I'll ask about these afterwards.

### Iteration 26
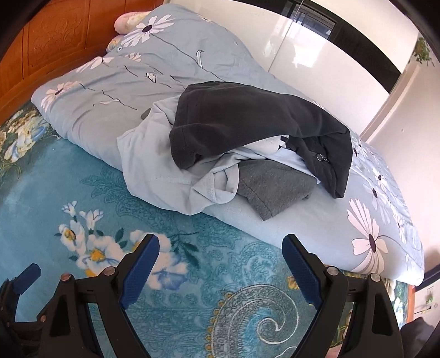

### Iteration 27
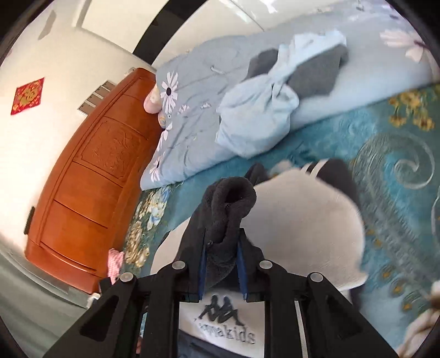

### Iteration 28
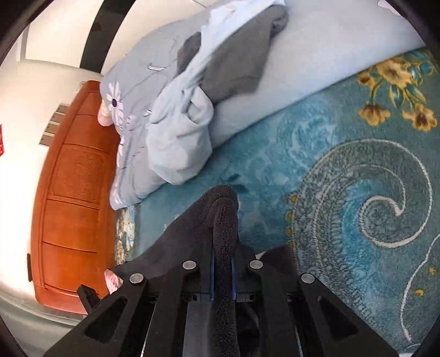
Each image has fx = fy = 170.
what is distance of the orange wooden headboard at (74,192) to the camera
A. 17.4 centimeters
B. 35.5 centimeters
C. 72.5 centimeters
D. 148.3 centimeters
C.
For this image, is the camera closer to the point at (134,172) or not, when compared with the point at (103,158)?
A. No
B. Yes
B.
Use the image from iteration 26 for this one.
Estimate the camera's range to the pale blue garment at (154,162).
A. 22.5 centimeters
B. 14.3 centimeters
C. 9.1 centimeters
A.
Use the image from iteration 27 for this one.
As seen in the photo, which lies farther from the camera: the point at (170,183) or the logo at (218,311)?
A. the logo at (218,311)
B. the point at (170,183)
B.
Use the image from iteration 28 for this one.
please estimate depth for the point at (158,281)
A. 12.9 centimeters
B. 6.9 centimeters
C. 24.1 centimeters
B.
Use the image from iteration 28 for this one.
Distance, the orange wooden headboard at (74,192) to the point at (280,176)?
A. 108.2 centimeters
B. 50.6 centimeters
A.
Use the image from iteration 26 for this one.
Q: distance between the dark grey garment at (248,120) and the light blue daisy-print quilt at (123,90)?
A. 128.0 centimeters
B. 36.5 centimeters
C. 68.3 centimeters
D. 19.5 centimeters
B.
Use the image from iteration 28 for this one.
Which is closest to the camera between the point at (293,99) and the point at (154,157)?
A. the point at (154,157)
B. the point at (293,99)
B.
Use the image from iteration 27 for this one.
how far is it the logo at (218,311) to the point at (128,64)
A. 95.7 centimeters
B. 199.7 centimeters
B.
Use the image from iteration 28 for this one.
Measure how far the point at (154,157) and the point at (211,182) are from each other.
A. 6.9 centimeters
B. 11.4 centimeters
B.
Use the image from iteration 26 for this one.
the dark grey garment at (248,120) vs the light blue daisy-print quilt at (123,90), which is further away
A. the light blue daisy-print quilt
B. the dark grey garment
A.
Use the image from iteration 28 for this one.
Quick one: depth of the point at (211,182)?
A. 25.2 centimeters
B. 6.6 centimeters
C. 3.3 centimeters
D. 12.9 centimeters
A.
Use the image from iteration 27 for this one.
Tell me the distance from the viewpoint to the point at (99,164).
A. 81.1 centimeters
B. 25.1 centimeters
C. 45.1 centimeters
A.
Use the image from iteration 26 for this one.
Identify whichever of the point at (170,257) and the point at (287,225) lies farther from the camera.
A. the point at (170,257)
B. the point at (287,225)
B.
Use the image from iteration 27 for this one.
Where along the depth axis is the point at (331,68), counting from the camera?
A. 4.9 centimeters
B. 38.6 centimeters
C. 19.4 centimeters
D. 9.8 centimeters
C.
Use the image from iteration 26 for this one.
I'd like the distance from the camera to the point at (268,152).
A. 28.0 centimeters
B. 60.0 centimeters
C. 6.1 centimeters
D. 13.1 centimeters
A.
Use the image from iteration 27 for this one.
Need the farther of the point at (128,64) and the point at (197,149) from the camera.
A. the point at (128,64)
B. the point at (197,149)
A.
